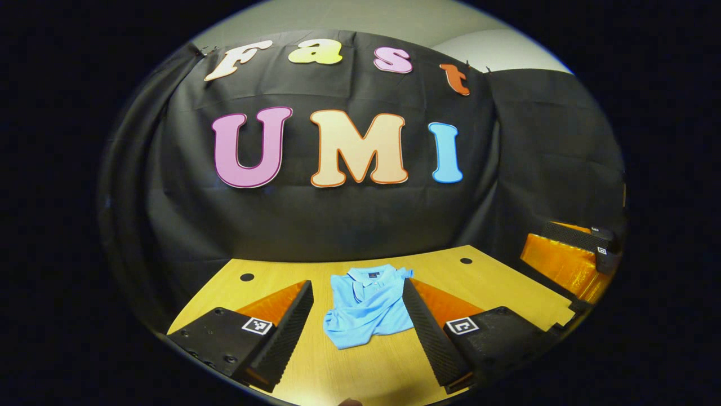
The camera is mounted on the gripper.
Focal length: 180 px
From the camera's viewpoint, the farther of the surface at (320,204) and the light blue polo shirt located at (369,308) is the surface at (320,204).
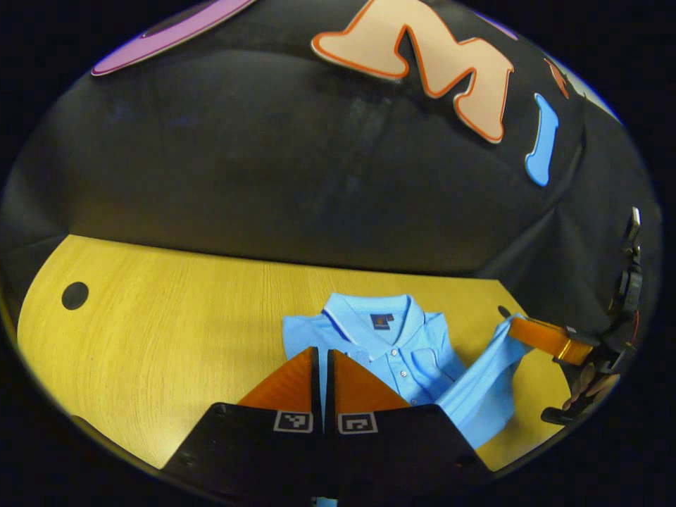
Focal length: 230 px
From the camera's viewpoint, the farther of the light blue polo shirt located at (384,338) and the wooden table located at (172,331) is the light blue polo shirt.
